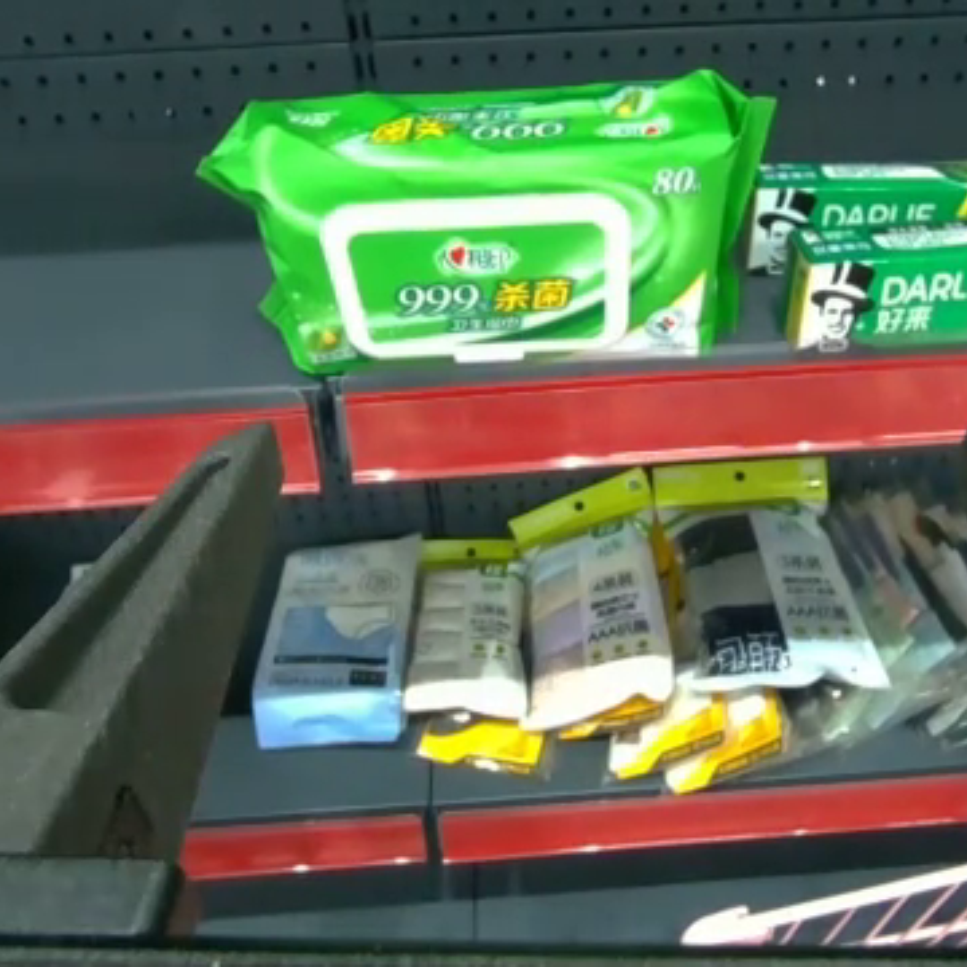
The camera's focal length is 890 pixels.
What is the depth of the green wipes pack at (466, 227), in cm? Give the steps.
Actual size ≈ 18.4 cm
Opposite edges: (263, 241), (749, 209)
Apparent size = √((749 − 263)² + (241 − 209)²) = 487 px
Depth = focal length × actual size / apparent size = 890 × 18.4 / 487 = 33.6 cm
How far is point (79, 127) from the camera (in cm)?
58.4
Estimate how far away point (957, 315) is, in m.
0.40
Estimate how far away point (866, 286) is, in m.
0.38
